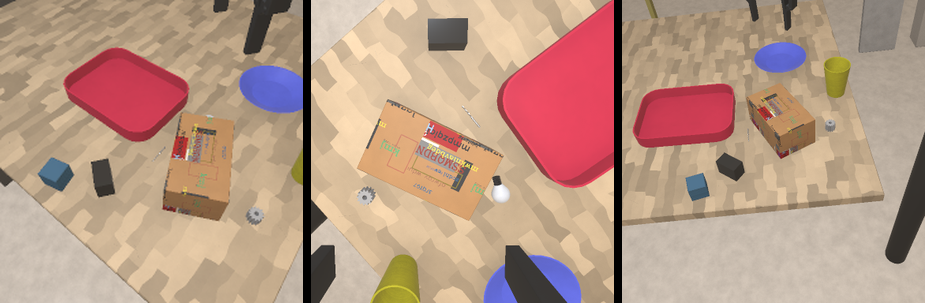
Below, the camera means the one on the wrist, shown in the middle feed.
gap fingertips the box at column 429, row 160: 0.242 meters
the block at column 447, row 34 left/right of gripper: right
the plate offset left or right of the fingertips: right by 0.227 meters
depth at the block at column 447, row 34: 0.370 meters
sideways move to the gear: left by 0.105 meters
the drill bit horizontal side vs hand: right
